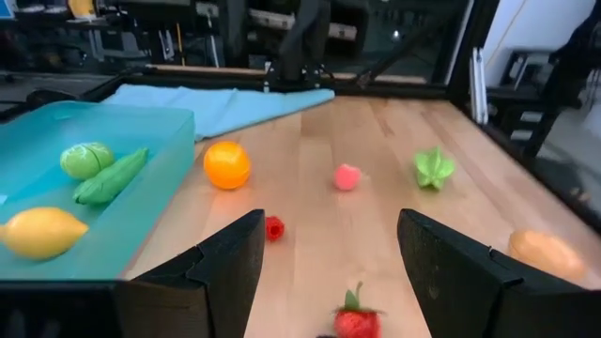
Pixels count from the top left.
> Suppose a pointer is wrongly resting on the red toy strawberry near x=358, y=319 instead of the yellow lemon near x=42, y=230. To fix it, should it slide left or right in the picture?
Left.
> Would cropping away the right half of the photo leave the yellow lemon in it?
Yes.
